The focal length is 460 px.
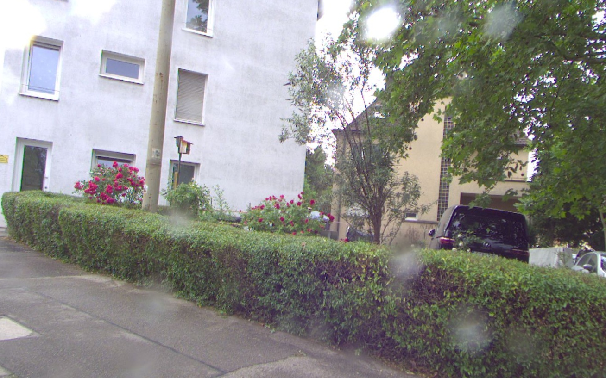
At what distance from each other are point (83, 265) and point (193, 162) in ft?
21.8

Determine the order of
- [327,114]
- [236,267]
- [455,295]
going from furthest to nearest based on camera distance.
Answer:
[327,114], [236,267], [455,295]

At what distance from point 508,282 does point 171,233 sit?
4470 millimetres

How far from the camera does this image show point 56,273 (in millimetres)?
7454

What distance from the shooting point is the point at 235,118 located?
1487 centimetres

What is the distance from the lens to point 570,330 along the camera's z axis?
3.43m

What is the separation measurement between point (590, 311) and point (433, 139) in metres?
24.1

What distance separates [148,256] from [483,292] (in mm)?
4765

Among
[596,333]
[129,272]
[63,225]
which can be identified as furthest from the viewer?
[63,225]

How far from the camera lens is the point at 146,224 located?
697 centimetres

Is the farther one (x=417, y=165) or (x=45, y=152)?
(x=417, y=165)

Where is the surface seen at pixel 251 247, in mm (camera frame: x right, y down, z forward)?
(-593, 666, 5334)

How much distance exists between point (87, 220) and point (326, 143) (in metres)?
4.12

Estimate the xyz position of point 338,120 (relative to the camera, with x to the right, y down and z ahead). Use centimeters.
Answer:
(55, -98, 692)

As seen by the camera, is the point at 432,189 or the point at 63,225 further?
the point at 432,189

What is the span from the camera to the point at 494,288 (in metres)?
3.63

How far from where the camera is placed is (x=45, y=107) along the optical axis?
510 inches

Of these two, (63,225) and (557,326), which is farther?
(63,225)

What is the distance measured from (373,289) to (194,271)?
108 inches

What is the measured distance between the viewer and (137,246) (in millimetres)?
6832

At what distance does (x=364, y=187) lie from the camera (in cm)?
677

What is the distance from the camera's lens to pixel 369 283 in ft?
14.2

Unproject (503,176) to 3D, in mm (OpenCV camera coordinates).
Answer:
(3212, -199, 7235)
